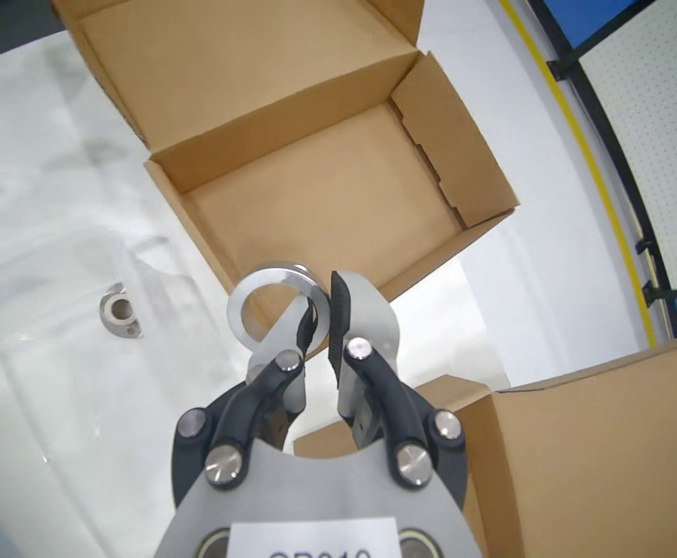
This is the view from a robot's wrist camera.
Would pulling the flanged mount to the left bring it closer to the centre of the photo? no
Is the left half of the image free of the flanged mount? no
